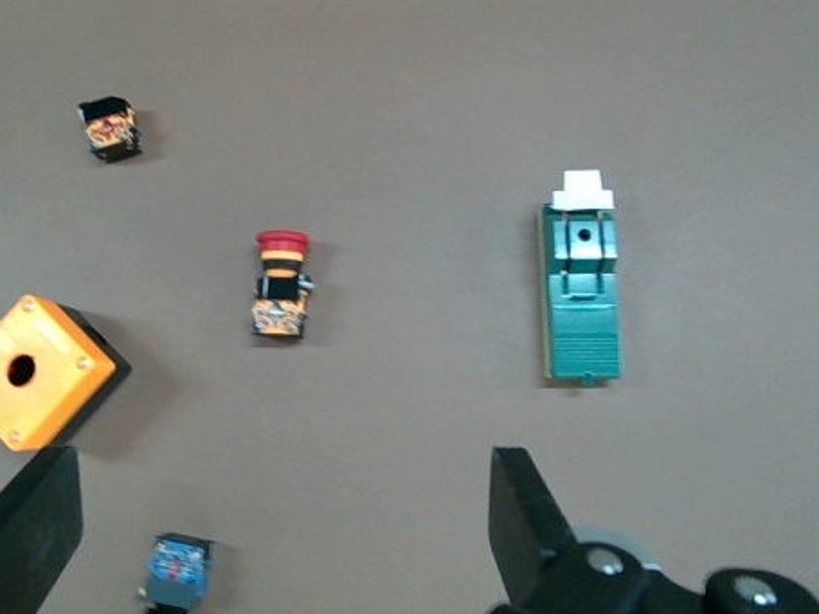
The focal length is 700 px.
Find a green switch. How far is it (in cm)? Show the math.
Position in the image: (576, 225)
Edges: (576, 172), (583, 384)
Apparent size = sqrt((583 - 576)^2 + (384 - 172)^2) = 212 px
Real size ≈ 14.0 cm
Distance = focal length * real size / apparent size = 700 * 14.0 / 212 = 46.2 cm
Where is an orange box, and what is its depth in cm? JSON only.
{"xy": [40, 373], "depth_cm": 45.9}
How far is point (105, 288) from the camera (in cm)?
53.7
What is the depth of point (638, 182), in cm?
50.5
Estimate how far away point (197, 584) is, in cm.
44.9
